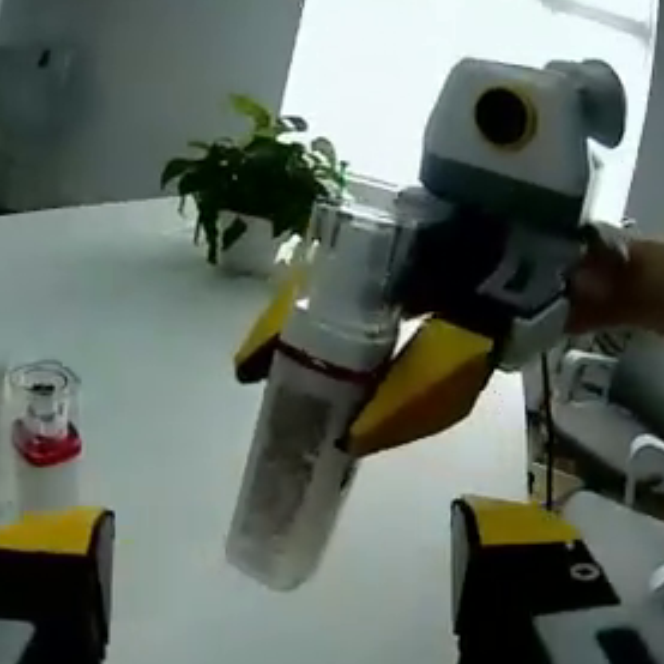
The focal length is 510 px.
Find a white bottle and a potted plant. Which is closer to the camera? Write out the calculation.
White bottle: pixel (341, 324), depth ≈ 12.6 cm
Potted plant: pixel (255, 185), depth ≈ 98.8 cm
Depths: 12.6 < 98.8
Answer: white bottle
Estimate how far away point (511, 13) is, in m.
2.00
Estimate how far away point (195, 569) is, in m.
0.34
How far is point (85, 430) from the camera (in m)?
0.47
